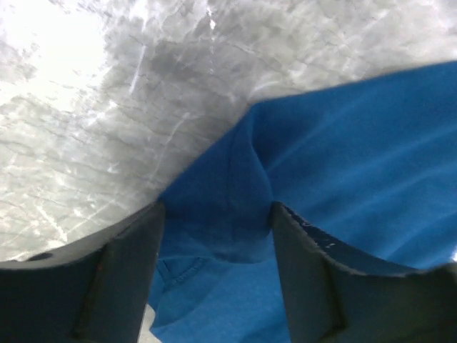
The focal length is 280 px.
Input: Estimate how far from the lens the blue fabric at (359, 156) is. Use centimeters.
Output: 14.6
Input: How far across, left or right, is the blue fabric from the jaws? Use centimeters. Positive means right.
Output: +7.5
